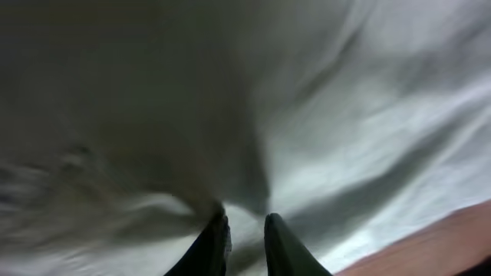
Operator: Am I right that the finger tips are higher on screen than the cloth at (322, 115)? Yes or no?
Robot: no
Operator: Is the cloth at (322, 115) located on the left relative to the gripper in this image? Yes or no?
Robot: no
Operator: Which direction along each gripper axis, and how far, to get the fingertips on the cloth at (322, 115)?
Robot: right: 3.3 cm / up: 3.4 cm / forward: 3.0 cm
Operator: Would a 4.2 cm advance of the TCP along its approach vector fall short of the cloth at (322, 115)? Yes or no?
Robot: no
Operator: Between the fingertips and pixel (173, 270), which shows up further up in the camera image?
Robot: the fingertips
